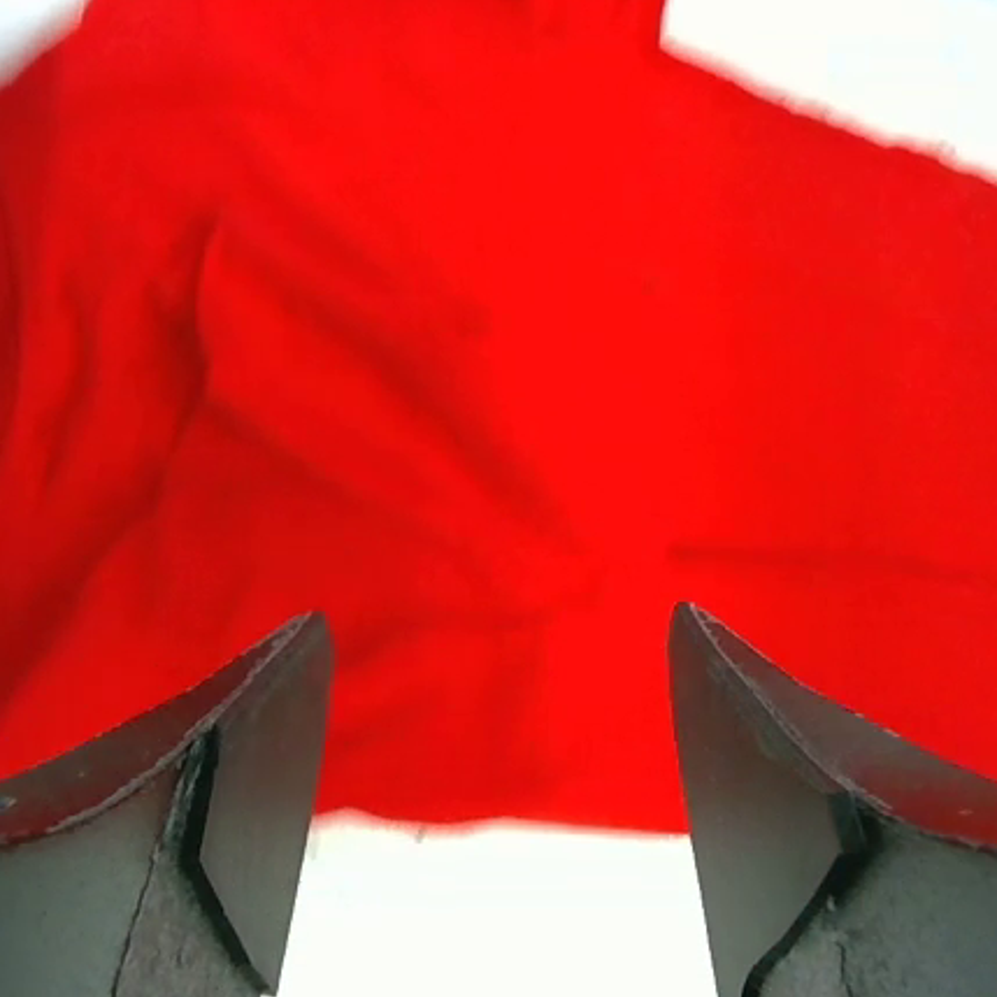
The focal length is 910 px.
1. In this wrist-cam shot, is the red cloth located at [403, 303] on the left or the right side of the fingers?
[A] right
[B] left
[B] left
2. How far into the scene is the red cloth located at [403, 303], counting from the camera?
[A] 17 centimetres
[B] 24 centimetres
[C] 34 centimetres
[C] 34 centimetres
